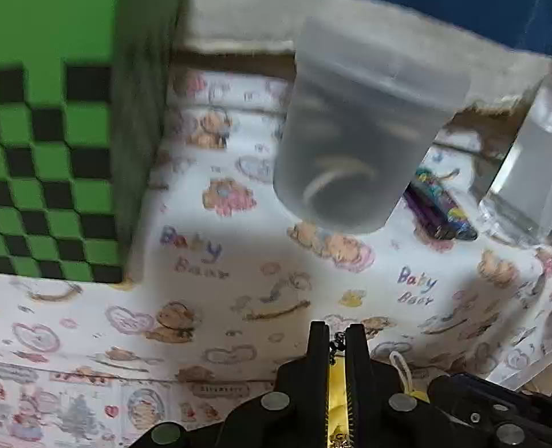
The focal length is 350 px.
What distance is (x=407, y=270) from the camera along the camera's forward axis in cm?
19.1

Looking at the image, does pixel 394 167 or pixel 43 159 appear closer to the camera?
pixel 43 159

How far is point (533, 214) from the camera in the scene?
24.7 centimetres

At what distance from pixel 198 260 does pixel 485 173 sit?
26.4cm

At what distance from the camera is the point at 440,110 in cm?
15.1

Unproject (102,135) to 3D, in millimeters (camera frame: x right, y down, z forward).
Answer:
(-52, -26, 93)

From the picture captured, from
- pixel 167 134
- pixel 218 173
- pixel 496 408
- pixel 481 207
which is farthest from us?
pixel 481 207

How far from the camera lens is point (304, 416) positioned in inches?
2.85

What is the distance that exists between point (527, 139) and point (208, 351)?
28.1 centimetres

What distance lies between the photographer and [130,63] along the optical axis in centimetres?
9.9

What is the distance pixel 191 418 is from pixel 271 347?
82mm

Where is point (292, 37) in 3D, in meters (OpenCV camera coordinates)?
(0.006, -0.117, 0.199)

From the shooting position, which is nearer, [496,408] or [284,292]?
[496,408]

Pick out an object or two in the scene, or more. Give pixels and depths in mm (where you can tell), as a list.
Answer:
- green checkered tissue box (8, 118)
- translucent plastic cup (363, 135): 158 mm

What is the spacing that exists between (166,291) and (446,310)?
0.592ft

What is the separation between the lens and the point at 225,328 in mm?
199

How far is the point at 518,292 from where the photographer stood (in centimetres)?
23.3

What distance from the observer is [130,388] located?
22.5 centimetres
